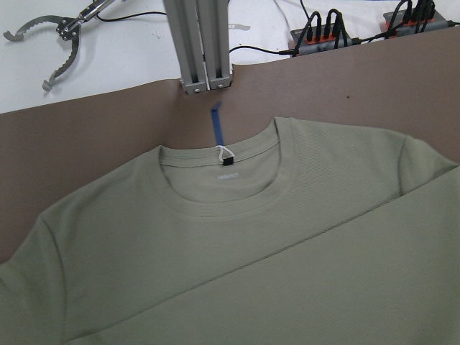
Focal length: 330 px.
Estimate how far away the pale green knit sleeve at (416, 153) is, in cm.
43.1
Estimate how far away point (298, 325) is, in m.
0.388
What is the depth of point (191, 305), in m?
0.392
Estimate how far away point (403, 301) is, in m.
0.394
